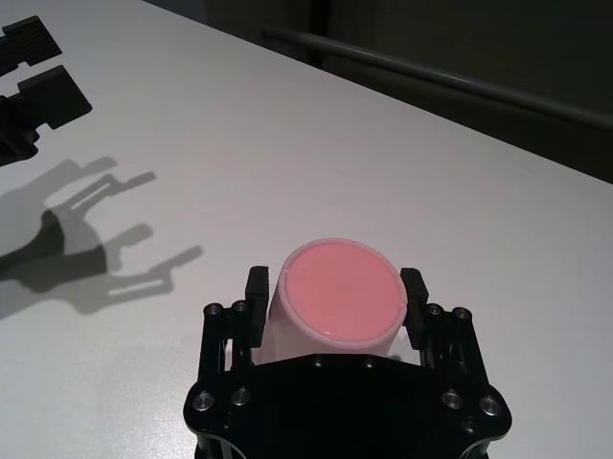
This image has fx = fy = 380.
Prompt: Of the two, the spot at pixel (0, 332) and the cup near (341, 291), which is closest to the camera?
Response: the cup near (341, 291)

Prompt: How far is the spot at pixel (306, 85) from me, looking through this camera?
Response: 36.6 centimetres

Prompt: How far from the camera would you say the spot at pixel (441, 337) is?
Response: 14.4 centimetres

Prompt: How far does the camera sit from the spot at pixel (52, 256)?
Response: 24.6 centimetres

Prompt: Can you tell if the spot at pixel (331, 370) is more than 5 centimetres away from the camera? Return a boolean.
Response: true

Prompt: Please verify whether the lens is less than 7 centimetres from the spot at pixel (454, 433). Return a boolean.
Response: false

